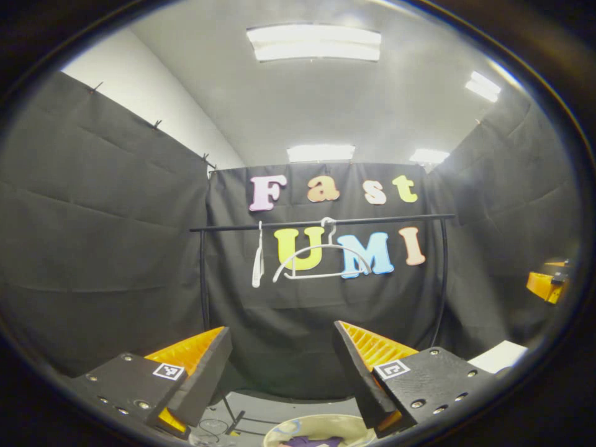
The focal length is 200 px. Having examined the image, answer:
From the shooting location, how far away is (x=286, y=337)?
3.270ft

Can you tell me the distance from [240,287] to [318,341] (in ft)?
2.041

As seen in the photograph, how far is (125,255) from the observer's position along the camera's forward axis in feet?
2.235

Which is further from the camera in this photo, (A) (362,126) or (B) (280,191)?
(A) (362,126)

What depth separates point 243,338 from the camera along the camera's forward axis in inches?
39.95

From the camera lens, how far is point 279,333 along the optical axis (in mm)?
1012

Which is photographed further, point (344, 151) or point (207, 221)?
point (344, 151)

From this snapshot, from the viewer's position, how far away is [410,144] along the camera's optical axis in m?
2.628

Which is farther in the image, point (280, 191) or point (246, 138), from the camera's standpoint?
point (246, 138)

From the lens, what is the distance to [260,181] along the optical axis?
60.66 inches

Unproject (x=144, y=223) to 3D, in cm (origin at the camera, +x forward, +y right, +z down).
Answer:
(85.0, -83.7, -0.5)

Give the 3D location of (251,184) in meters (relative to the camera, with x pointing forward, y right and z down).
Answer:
(1.537, -0.368, -0.363)

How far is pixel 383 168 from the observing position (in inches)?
54.35

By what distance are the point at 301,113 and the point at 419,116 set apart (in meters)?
1.677

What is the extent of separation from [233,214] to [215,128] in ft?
5.856

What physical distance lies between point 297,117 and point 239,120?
2.704 ft

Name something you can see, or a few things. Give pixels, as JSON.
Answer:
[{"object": "hangers", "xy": [322, 261]}, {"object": "hamper", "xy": [275, 434]}]

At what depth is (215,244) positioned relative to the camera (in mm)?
1324
